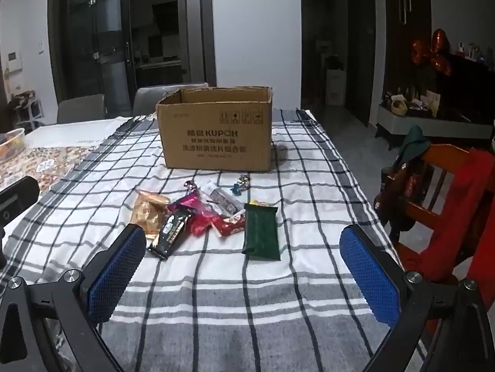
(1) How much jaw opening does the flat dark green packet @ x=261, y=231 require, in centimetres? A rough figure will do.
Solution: 5 cm
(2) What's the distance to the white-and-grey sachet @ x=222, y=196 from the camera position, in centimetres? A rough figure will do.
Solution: 40 cm
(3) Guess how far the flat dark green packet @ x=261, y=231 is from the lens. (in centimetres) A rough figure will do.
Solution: 32 cm
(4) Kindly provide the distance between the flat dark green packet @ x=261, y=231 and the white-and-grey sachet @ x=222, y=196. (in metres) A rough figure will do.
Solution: 0.11 m
